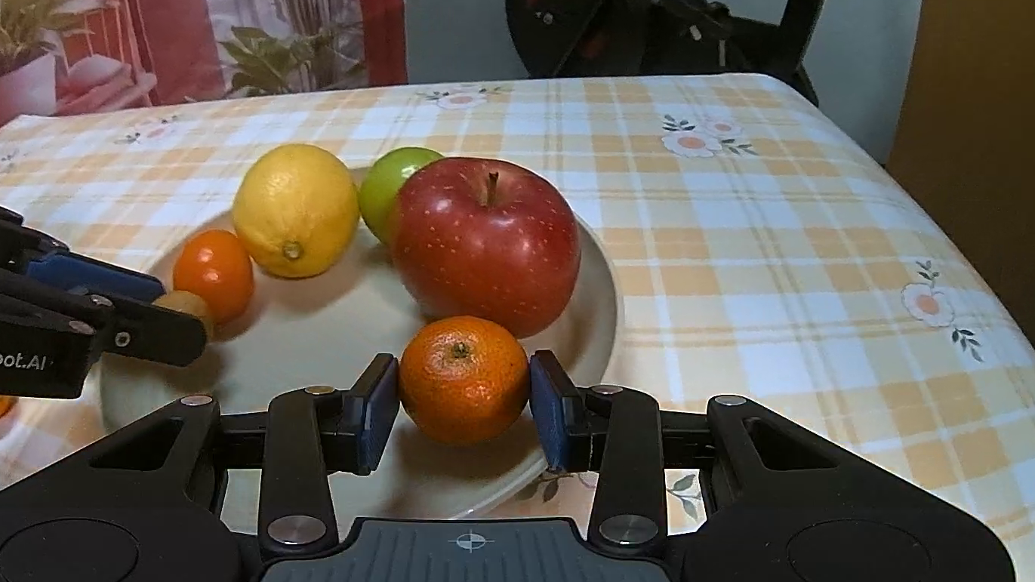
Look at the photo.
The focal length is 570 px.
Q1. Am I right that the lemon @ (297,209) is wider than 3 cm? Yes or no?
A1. yes

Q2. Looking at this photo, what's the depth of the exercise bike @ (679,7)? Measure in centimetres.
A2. 83.3

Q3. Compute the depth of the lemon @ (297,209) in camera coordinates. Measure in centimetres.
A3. 21.5

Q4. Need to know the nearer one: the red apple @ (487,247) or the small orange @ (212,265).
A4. red apple

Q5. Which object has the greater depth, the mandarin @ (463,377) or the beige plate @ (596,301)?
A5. beige plate

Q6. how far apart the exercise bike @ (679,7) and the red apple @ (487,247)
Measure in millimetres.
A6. 838

